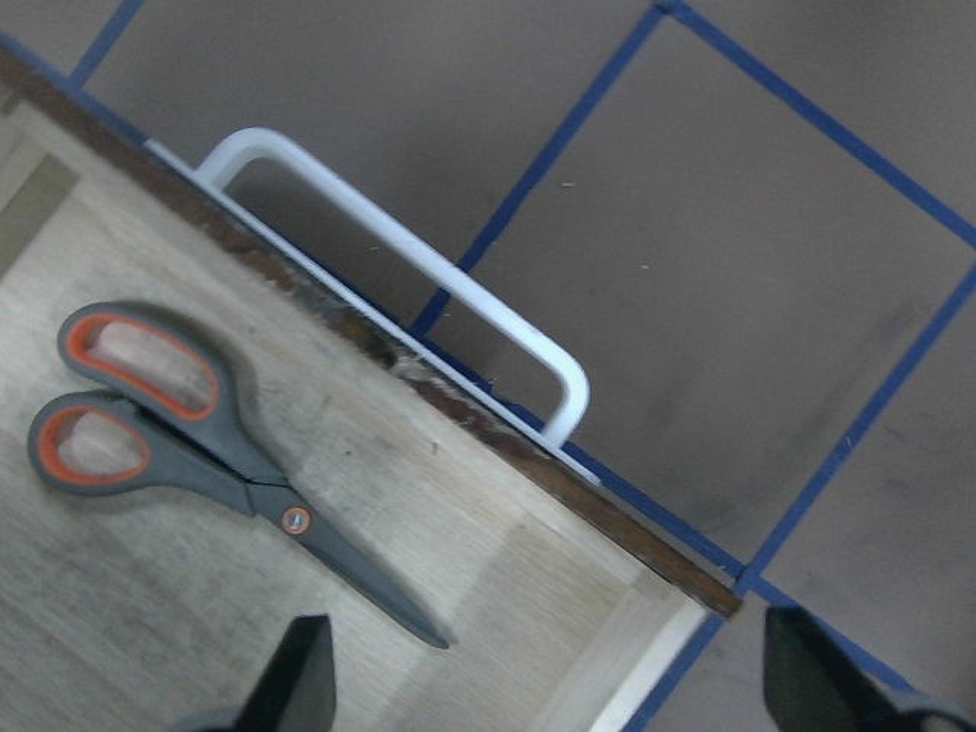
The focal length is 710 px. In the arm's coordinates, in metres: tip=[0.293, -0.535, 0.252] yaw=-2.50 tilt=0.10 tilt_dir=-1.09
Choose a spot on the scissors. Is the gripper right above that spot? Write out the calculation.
Scissors: at (168, 427)
Where the gripper would land: (516, 505)
Offset right in the image ≈ -0.140 m
Offset up in the image ≈ 0.037 m
Image right, in the arm's axes = (cos(yaw), sin(yaw)) = (cos(-2.50), sin(-2.50)) = (-0.801, -0.598)
Image up, in the arm's axes = (-sin(yaw), cos(yaw)) = (0.598, -0.801)
Move = offset right × image right + offset up × image up = -0.140 × (-0.801, -0.598) + 0.037 × (0.598, -0.801) = (0.134, 0.054) m
Goal = tip + move = (0.293, -0.535) + (0.134, 0.054) = (0.427, -0.481) m
Distance to move = √(0.134² + 0.054²) = 0.144 m
Lined up (within 0.02 m)? 0.144 ≥ 0.02, so no
